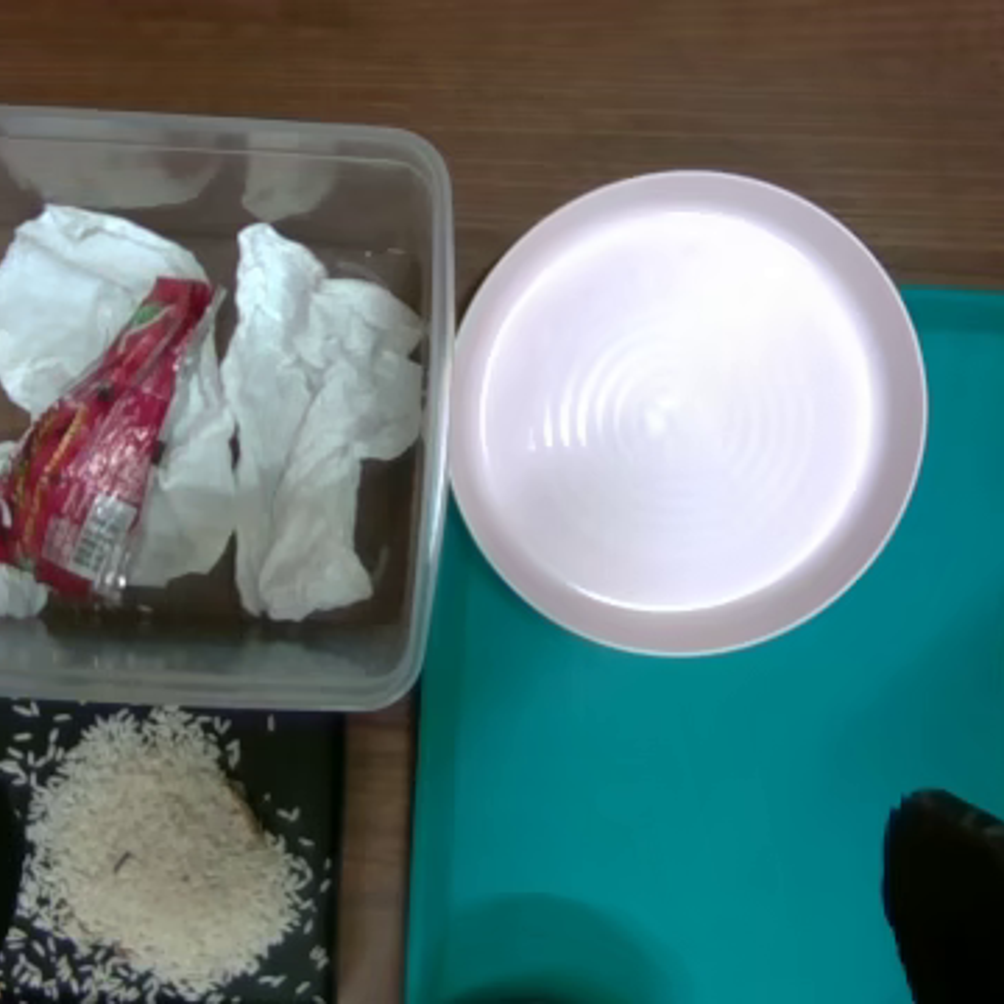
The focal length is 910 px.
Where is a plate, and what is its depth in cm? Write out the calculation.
Location: (687, 436)
Edges: (688, 174), (688, 653)
Size in the image = 653 - 174 = 479 px
Physical size: about 18.8 cm
Depth = focal length * physical size / size in the image = 910 * 18.8 / 479 = 35.7 cm
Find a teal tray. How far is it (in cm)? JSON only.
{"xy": [656, 796], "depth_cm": 38.0}
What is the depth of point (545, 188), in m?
0.383
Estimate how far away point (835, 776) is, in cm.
37.9
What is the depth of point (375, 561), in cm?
37.8
